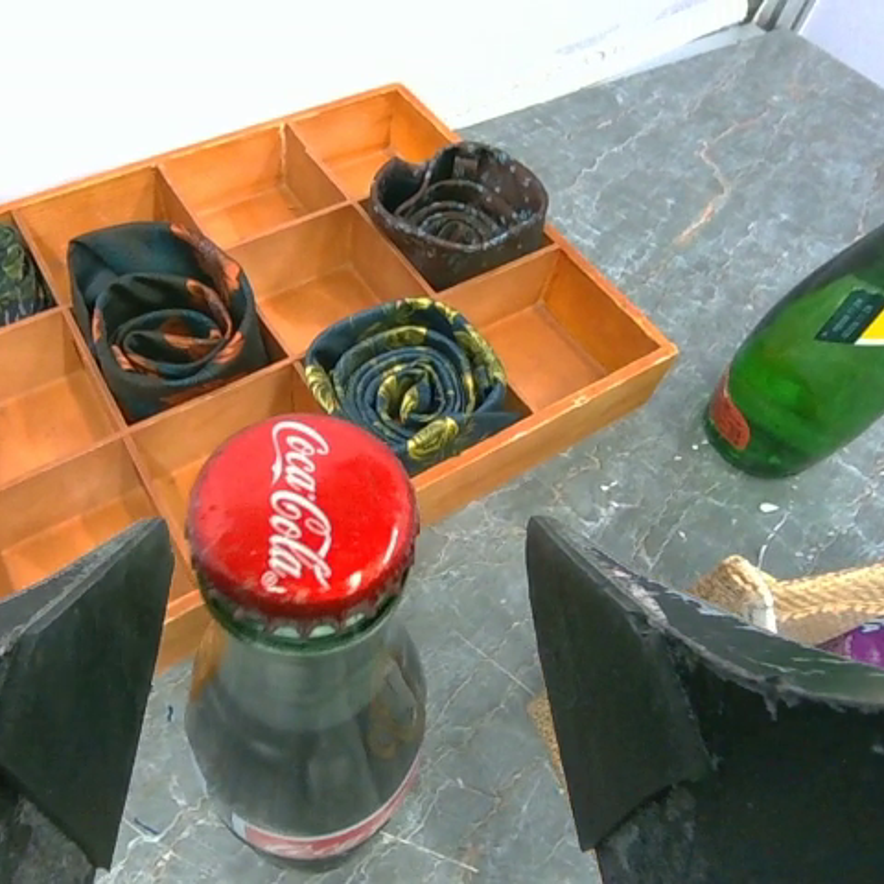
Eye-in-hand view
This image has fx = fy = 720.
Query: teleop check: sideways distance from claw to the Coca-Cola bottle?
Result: 4 mm to the left
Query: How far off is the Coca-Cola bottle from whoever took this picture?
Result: 81 mm
